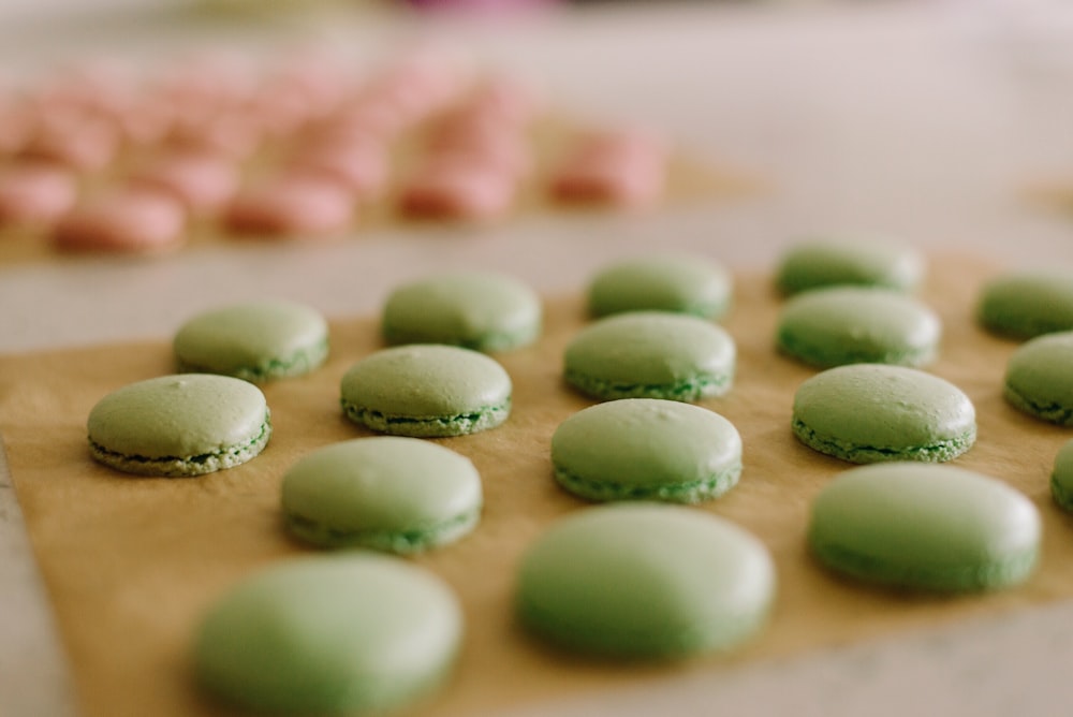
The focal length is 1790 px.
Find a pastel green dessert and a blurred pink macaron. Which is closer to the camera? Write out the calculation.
Pastel green dessert: pixel (644, 583), depth ≈ 33.1 cm
Blurred pink macaron: pixel (123, 223), depth ≈ 58.0 cm
Comparison: 33.1 < 58.0
Answer: pastel green dessert
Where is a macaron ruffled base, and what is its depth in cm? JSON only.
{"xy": [384, 537], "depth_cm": 36.1}
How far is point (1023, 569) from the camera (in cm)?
35.5
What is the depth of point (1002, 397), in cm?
45.1
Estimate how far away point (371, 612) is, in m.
0.32
